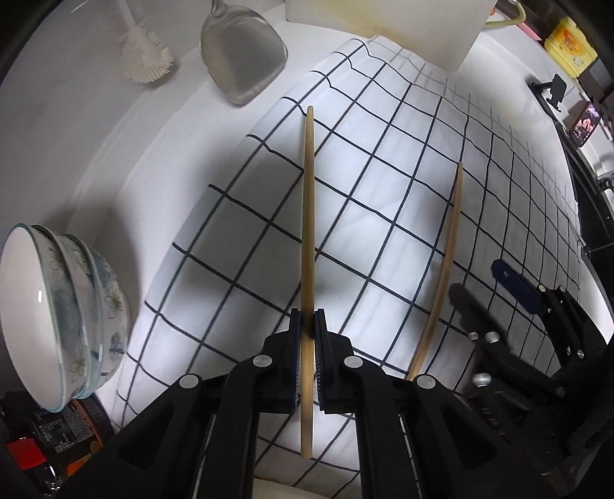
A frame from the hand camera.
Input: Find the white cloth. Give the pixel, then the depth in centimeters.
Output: x=383, y=214, 17.2 centimeters
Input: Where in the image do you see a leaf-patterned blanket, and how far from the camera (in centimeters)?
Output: There isn't a leaf-patterned blanket in this view.
